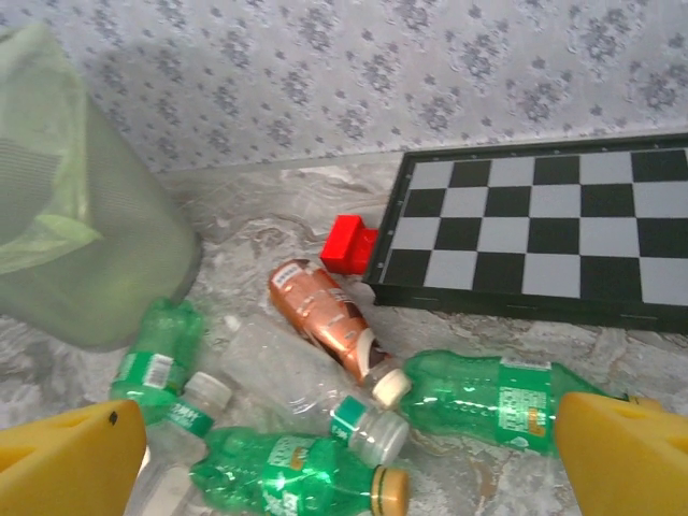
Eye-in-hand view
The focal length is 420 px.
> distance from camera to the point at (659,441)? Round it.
7 centimetres
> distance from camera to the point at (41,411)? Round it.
48 centimetres
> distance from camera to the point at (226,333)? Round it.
46 centimetres
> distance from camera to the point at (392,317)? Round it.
40 centimetres
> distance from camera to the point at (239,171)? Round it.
66 centimetres
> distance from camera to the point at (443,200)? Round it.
42 centimetres
